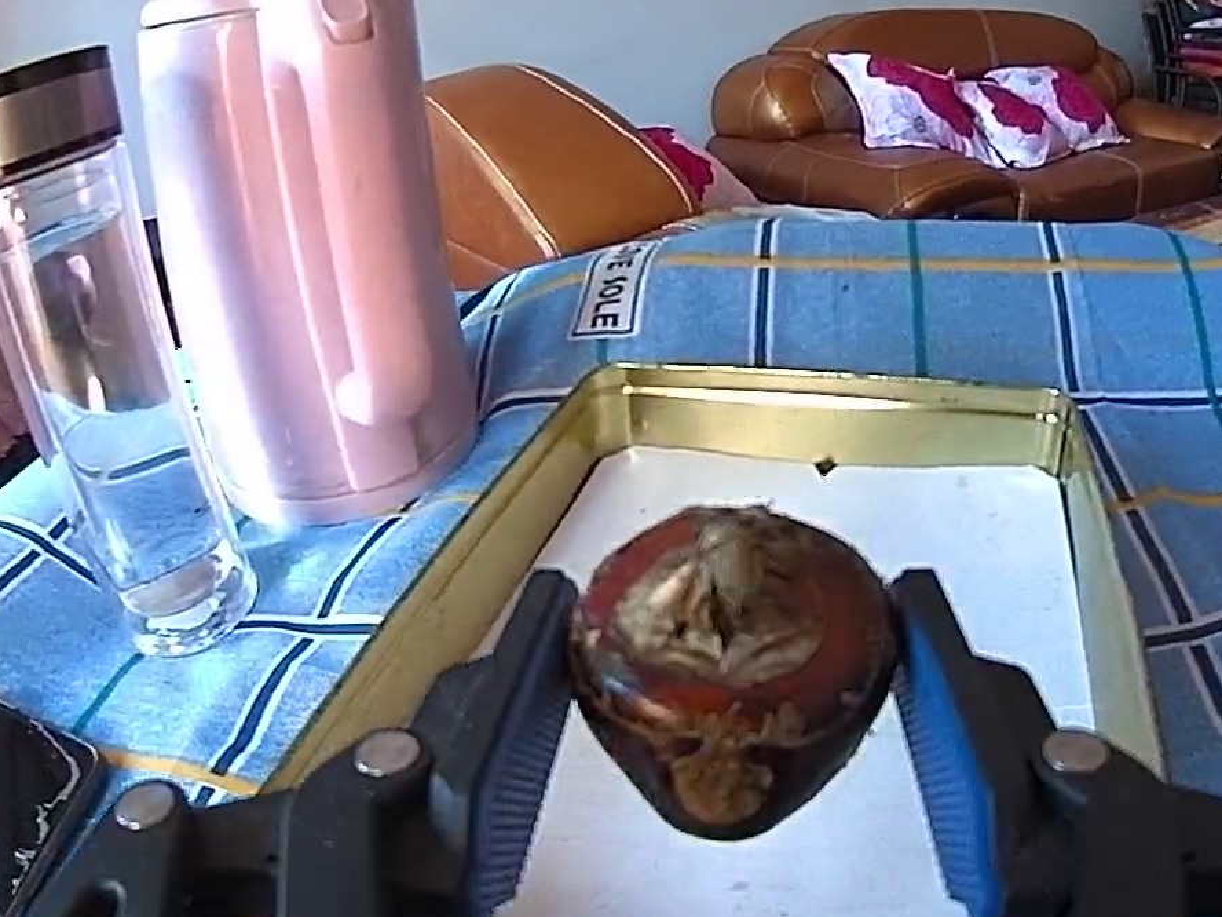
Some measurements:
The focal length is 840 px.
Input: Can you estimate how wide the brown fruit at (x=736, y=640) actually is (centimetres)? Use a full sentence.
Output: Side to side, the width of the brown fruit at (x=736, y=640) is about 4.1 cm.
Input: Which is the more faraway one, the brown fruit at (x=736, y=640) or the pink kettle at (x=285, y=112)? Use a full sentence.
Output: Checking the brown fruit at (x=736, y=640) against the pink kettle at (x=285, y=112), the farther from the camera turns out to be the pink kettle.
